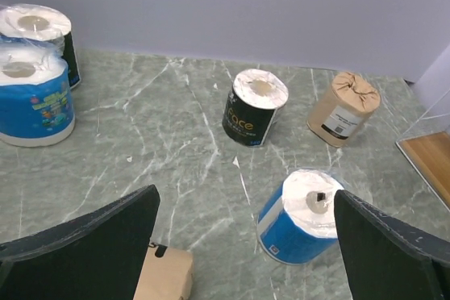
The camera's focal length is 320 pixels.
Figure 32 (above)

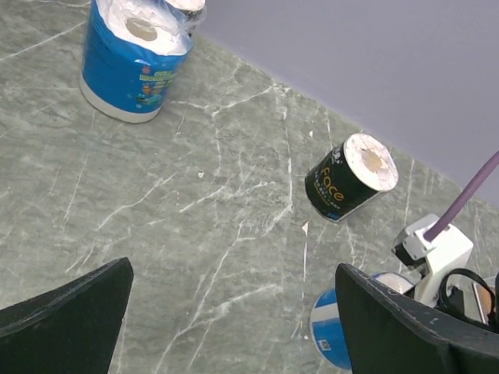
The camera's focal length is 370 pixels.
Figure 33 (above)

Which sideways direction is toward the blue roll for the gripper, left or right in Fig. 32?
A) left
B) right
B) right
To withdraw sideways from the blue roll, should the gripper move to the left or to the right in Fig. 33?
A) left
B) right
B) right
